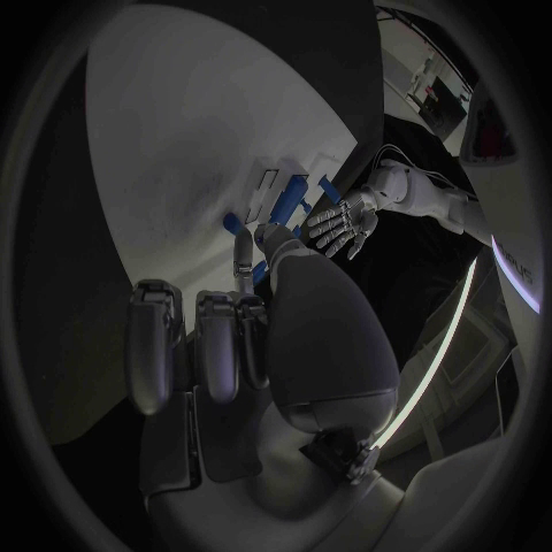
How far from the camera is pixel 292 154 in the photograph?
149mm

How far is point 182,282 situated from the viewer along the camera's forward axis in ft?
0.509

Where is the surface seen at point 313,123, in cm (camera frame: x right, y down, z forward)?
(4.5, -12.9, 13.2)

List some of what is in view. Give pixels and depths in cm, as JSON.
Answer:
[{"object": "pin", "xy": [234, 220], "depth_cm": 14.2}]

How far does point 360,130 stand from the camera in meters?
0.231

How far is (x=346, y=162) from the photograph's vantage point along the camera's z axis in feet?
1.055

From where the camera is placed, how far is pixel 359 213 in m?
0.341

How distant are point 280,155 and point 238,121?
0.065 metres

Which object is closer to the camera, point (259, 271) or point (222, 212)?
point (222, 212)

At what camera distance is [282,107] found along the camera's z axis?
0.308 feet

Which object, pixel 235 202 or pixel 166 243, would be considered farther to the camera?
pixel 235 202

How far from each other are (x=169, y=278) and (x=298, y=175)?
0.157m

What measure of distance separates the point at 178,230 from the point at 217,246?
2.43 inches

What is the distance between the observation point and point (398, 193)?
293 millimetres

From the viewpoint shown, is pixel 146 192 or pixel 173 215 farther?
pixel 173 215

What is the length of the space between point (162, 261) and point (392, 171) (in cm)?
47.0

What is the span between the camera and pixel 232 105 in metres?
0.070

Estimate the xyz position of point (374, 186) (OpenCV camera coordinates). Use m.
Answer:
(0.256, -0.177, 0.313)
